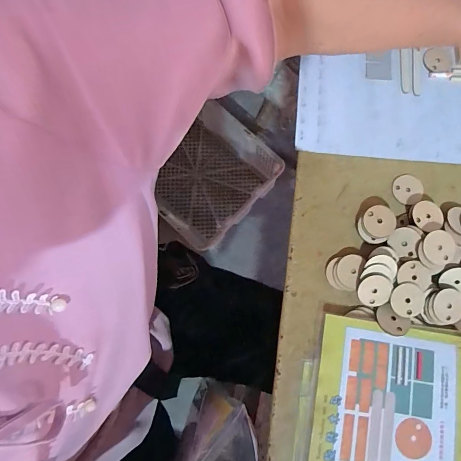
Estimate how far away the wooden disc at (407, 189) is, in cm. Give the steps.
Endpoints: (391, 189), (424, 189)
Actual size ≈ 3.6 cm
Apparent size = 424 - 391 = 33 px
Focal length ≈ 340 px
Distance from the camera = focal length * actual size / apparent size = 340 * 3.6 / 33 = 37.1 cm
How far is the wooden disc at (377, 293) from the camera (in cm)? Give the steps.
Endpoints: (356, 290), (392, 290)
Actual size ≈ 3.5 cm
Apparent size = 392 - 356 = 36 px
Distance from the camera = focal length * actual size / apparent size = 340 * 3.5 / 36 = 33.1 cm
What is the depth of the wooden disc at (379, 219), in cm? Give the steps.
Endpoints: (362, 221), (396, 221)
Actual size ≈ 3.6 cm
Apparent size = 396 - 362 = 34 px
Distance from the camera = focal length * actual size / apparent size = 340 * 3.6 / 34 = 36.0 cm
